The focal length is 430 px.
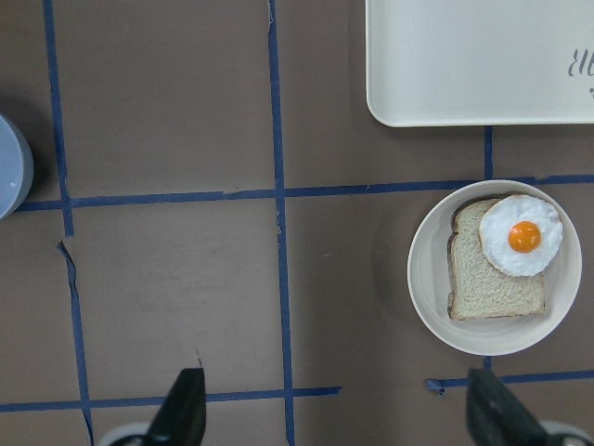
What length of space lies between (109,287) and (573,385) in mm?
570

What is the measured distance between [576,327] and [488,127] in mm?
265

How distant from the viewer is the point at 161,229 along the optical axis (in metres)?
0.49

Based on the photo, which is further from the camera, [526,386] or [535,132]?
[526,386]

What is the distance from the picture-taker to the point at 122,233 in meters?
0.49

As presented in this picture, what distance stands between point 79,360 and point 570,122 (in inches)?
24.68

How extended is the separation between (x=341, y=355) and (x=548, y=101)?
1.235 feet

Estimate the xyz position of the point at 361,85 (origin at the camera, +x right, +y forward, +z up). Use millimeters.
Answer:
(69, 481, 156)

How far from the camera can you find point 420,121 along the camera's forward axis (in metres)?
0.48

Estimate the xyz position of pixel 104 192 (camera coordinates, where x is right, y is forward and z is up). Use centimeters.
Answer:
(-22.0, 48.5, 3.6)

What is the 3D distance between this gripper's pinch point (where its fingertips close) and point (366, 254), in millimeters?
348

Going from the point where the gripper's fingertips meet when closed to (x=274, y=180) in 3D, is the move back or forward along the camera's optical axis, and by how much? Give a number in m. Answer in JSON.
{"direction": "forward", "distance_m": 0.329}

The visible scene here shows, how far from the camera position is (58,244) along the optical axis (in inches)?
19.24

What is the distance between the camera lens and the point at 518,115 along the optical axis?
48.7 centimetres

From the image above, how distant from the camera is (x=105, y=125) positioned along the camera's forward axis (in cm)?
47.7

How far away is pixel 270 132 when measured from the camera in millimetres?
484

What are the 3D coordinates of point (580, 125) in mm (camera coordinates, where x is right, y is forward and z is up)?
(323, 494, 114)

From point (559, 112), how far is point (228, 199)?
1.276 feet

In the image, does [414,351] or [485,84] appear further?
[414,351]

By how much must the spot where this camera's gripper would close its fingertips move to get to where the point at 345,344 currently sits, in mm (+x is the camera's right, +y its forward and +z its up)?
(42, 351, -84)

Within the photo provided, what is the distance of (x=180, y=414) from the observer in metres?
0.12

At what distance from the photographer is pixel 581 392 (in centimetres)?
52.8

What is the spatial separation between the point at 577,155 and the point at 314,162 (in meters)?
0.31

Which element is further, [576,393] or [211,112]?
[576,393]

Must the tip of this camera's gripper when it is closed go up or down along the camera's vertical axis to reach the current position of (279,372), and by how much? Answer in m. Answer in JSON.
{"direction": "down", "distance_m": 0.118}
